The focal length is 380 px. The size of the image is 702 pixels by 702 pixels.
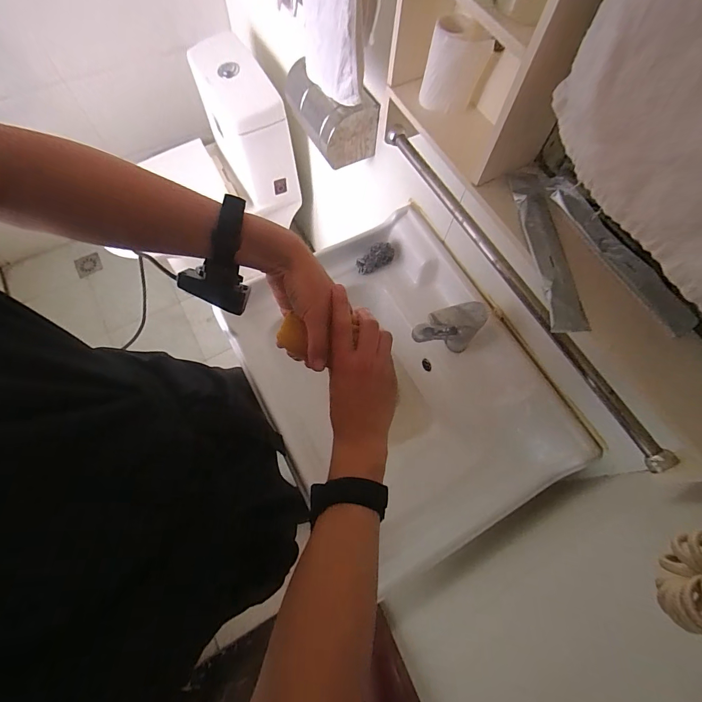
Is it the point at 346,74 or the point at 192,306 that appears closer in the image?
the point at 346,74

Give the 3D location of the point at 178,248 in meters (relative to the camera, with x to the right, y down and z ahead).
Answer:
(-0.169, -0.101, 0.374)

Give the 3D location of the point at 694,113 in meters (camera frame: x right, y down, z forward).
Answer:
(0.223, -0.154, 0.247)

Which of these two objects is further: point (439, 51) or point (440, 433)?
point (440, 433)

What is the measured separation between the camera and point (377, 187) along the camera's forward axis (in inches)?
48.35

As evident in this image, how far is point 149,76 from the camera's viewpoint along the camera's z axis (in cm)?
133.3

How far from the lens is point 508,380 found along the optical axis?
719mm

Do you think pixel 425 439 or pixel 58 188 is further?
pixel 425 439

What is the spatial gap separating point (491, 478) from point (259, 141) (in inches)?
41.21

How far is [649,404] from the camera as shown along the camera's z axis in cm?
44.3

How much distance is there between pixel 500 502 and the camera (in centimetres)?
64.1

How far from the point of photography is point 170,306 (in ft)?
5.008

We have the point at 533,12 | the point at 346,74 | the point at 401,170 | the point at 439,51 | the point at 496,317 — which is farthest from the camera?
the point at 401,170

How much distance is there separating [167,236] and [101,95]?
138.9cm

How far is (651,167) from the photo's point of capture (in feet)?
0.947

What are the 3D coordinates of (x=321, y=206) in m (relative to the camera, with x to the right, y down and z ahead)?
(-0.103, -0.508, 1.333)

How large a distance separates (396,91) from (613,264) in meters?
0.382

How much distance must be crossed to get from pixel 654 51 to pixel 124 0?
1.598 m

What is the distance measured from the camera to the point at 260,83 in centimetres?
103.2

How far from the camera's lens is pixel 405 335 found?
0.793 m

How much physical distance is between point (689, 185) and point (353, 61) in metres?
0.490

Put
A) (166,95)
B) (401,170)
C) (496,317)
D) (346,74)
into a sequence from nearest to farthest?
1. (346,74)
2. (496,317)
3. (401,170)
4. (166,95)

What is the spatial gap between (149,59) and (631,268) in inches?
63.69
